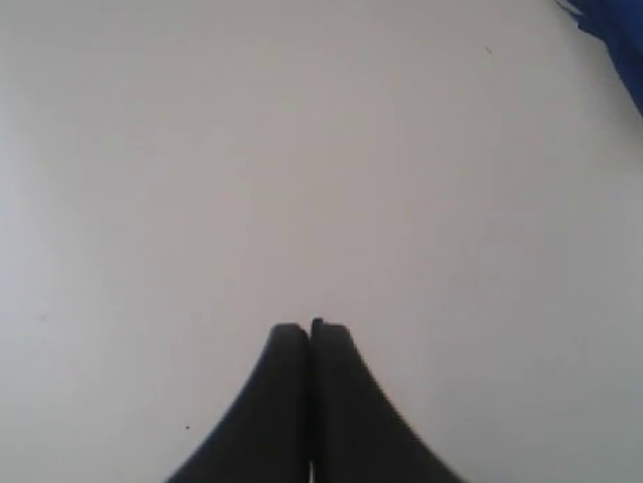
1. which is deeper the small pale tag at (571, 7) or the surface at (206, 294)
It's the small pale tag at (571, 7).
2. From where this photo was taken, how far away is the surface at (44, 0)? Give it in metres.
Looks like 0.453 m.
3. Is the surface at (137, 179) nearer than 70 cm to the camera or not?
yep
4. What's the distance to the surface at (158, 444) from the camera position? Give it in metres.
0.235 m or so.
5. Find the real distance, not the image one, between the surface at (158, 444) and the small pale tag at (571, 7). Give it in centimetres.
I get 35.3 cm.
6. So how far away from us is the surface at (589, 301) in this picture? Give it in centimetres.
The depth is 27.2 cm.
